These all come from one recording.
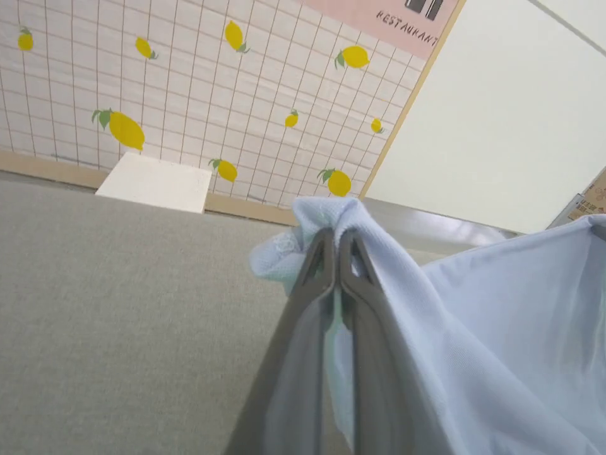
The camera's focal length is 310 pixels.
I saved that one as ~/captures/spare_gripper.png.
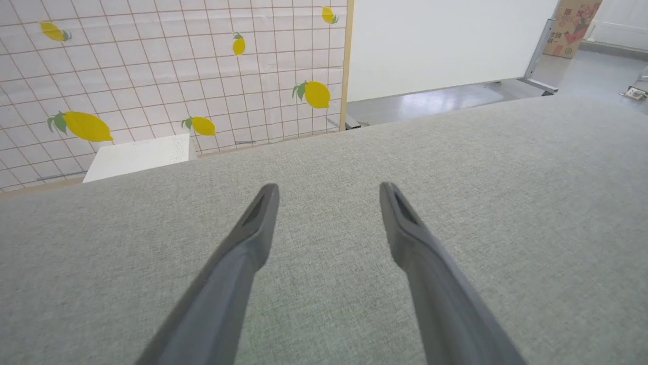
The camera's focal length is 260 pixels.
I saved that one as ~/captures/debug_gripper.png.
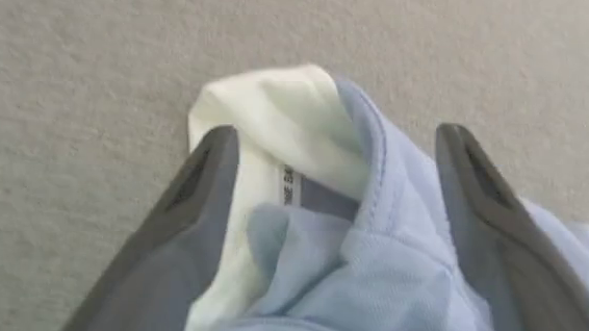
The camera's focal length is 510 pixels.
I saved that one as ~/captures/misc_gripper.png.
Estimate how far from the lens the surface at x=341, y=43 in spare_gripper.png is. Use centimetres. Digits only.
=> 71.1
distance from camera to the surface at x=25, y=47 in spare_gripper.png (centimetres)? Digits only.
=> 65.8
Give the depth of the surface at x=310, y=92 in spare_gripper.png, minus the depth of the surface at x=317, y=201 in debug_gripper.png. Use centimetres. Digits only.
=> 58.7
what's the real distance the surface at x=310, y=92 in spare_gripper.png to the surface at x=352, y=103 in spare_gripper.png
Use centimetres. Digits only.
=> 11.9
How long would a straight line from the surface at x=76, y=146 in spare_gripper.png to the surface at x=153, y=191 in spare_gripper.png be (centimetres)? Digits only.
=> 26.5
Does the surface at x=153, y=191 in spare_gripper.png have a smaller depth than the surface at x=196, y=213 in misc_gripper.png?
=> no
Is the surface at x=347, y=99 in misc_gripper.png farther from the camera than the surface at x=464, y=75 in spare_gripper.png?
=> no
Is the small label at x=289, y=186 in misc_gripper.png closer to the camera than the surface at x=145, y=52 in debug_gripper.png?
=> yes
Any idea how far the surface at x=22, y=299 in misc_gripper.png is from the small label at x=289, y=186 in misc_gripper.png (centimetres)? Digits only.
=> 9.1
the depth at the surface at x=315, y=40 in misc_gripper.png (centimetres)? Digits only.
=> 23.0
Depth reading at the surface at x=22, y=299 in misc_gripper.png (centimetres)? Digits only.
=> 14.9
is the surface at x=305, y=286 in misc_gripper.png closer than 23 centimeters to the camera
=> yes
